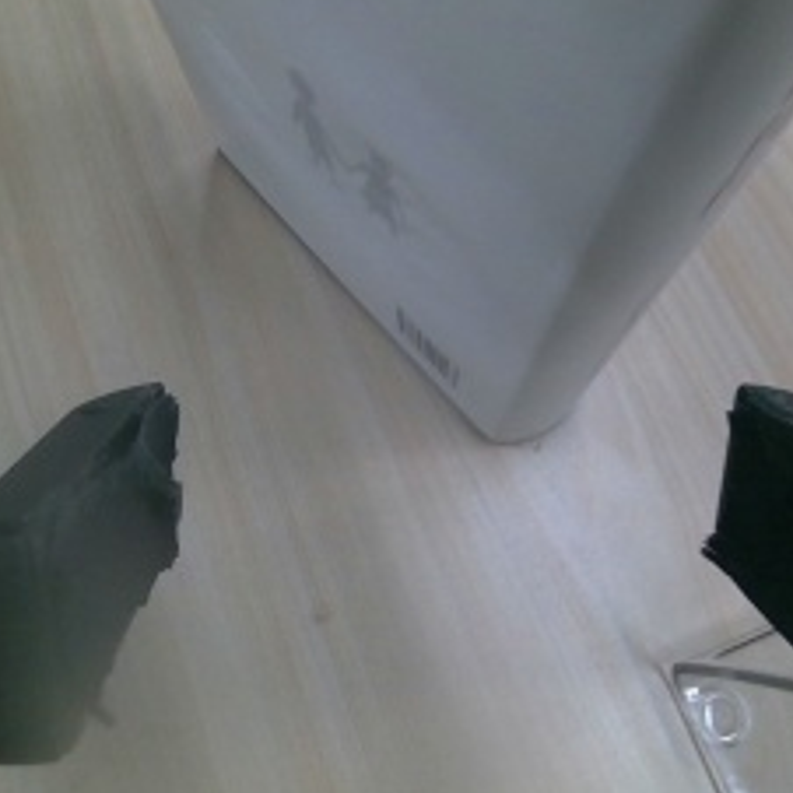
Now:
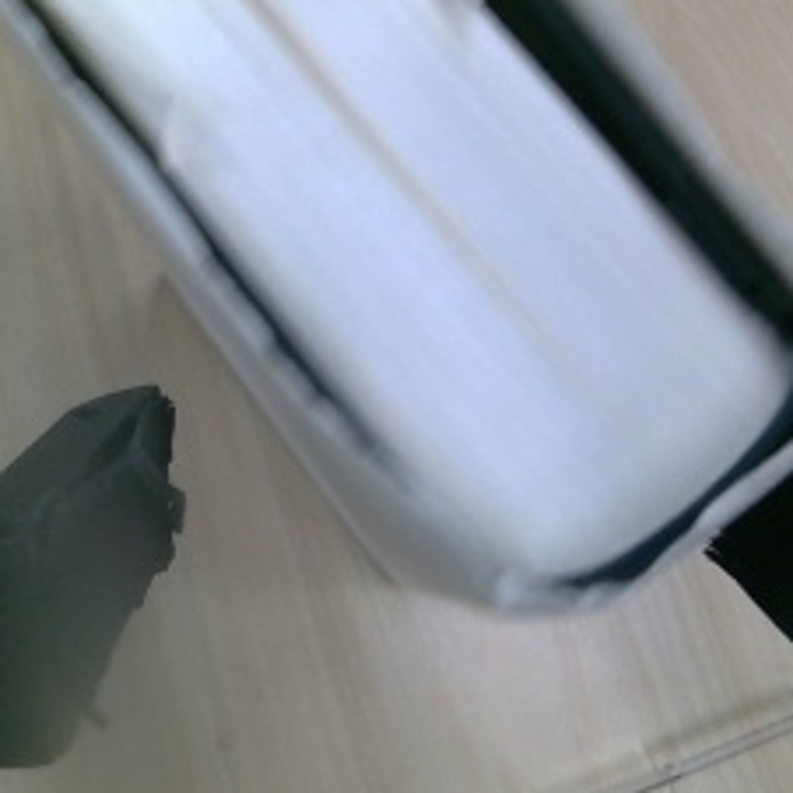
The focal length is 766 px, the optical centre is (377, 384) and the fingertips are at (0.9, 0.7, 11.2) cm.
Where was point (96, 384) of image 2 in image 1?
[156, 267]
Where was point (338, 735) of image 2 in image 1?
[442, 599]
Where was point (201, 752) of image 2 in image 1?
[296, 627]
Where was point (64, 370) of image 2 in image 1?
[123, 254]
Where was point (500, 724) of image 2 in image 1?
[614, 577]
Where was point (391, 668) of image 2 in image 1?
[492, 527]
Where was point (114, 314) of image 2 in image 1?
[168, 197]
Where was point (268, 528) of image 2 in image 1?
[348, 396]
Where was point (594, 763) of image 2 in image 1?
[721, 614]
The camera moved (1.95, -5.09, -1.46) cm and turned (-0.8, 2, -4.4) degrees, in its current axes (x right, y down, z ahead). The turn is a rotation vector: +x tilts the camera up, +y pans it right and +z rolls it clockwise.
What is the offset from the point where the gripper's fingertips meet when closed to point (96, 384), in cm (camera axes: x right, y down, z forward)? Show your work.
Same point in image 1: (156, 267)
Lens distortion: small
Corrected for the turn = (156, 267) rotated by (0.8, -2, 4.4) degrees = (136, 237)
Shift in y = 237 - 384 = -147 px
Pixels from centre = 237 - 384 = -147 px
Depth = (focal length * move down - pixels from centre * move ahead) / shift = (766 * (-5.09) - (-147) * (-1.46)) / (-147) = (-3898.94 - 214.62) / (-147) = -4113.56 / (-147) = 28.0 cm
Right of the camera = (x - centre x) * depth / focal length = (96 - 377) * 28.0 / 766 = -10.3 cm
Down from the camera = (y - centre y) * depth / focal length = (384 - 384) * 28.0 / 766 = 0.0 cm
From the fingertips = (right, down, depth) - fingertips = (-10.3, 0.0, 28.0) - (0.9, 0.7, 11.2) = (-11.2, -0.7, 16.8) cm
Between the fingers? no
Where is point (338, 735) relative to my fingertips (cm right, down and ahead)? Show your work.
Same point in image 1: (442, 599)
Lens distortion: small
Corrected for the turn = (442, 599) rotated by (0.8, -2, 4.4) degrees = (399, 590)
Shift in y = 590 - 735 = -145 px
Pixels from centre = 590 - 384 = 206 px
Depth = (focal length * move down - pixels from centre * move ahead) / shift = (766 * (-5.09) - 206 * (-1.46)) / (-145) = (-3898.94 - (-300.76)) / (-145) = -3598.18 / (-145) = 24.8 cm
Right of the camera = (x - centre x) * depth / focal length = (338 - 377) * 24.8 / 766 = -1.3 cm
Down from the camera = (y - centre y) * depth / focal length = (735 - 384) * 24.8 / 766 = 11.4 cm
From the fingertips = (right, down, depth) - fingertips = (-1.3, 11.4, 24.8) - (0.9, 0.7, 11.2) = (-2.2, 10.7, 13.6) cm
Between the fingers? no
